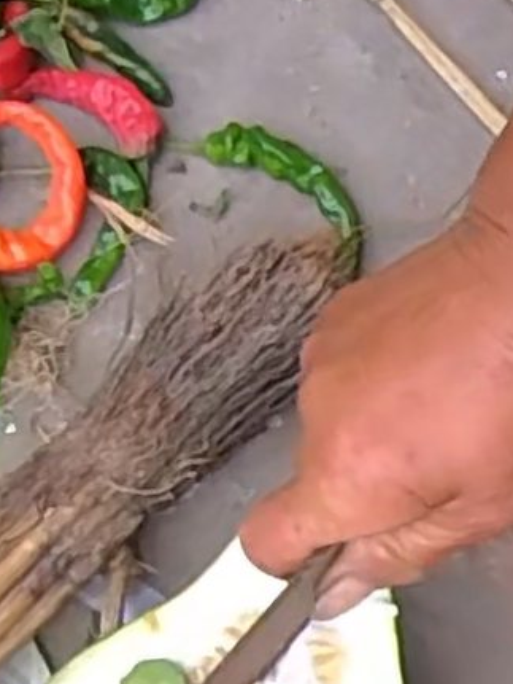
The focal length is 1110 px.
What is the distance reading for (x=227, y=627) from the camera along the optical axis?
34.8 cm

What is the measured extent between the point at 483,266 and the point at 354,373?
0.044 meters

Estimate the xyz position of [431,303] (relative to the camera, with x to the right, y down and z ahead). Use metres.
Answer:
(0.047, -0.011, 0.303)

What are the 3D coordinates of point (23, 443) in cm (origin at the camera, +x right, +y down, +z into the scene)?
(-9.2, 4.0, 43.7)

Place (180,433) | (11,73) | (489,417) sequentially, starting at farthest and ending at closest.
(11,73) → (180,433) → (489,417)

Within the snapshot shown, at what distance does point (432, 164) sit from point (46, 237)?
0.559ft

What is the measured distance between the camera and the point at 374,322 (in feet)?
1.024

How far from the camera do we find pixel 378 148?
1.631 feet

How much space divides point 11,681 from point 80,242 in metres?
0.176

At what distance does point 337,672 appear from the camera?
0.335 m

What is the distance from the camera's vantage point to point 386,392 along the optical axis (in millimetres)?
292

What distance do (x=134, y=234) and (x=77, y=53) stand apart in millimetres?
105

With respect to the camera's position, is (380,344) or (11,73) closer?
(380,344)

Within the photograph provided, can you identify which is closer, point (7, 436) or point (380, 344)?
point (380, 344)

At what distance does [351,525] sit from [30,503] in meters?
0.134

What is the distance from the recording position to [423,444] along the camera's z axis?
28.7 centimetres

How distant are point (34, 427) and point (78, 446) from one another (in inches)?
1.94

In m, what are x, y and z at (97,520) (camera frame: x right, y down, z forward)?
(-0.055, 0.062, 0.383)

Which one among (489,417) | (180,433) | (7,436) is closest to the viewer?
(489,417)

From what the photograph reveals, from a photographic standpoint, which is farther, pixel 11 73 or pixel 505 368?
pixel 11 73

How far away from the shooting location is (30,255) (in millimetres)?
459

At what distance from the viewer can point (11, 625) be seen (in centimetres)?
37.1

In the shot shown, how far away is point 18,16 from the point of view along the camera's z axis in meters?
0.489
